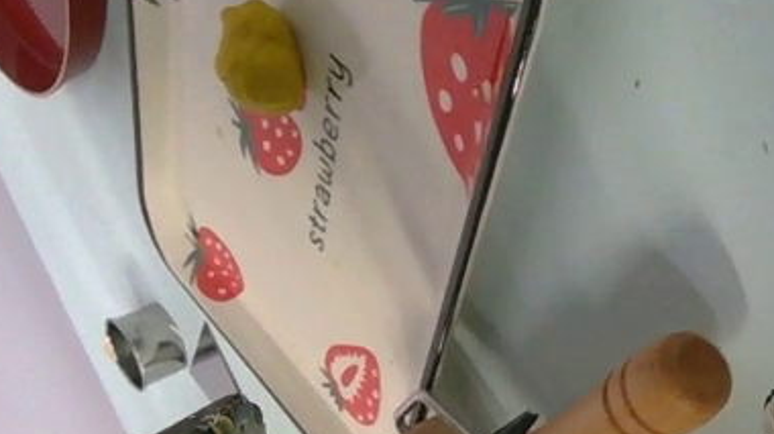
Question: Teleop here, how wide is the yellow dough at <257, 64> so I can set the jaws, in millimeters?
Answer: roughly 36 millimeters

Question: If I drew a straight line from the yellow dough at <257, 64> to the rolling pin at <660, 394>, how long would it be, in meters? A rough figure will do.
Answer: It comes to 0.22 meters.

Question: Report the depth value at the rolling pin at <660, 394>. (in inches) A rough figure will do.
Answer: Approximately 10 inches.

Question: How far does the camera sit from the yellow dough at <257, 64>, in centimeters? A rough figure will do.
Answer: It's roughly 36 centimeters from the lens.

